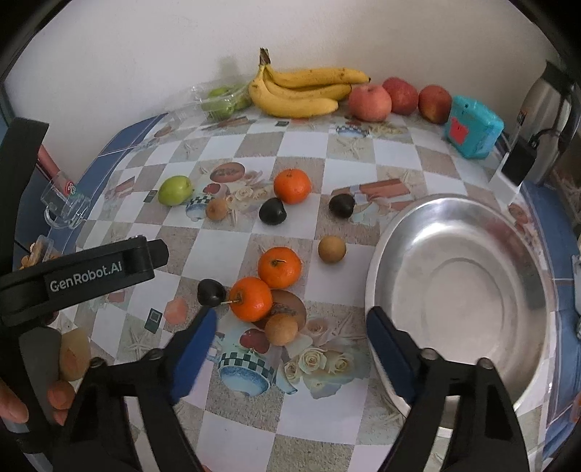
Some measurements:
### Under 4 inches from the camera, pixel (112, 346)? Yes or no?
No.

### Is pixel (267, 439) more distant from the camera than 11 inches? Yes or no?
No.

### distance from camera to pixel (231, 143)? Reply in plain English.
Around 12.7 inches.

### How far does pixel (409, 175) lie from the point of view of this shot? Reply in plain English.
Looks like 9.6 inches.

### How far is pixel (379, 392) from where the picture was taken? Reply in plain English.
5.7 inches or so.

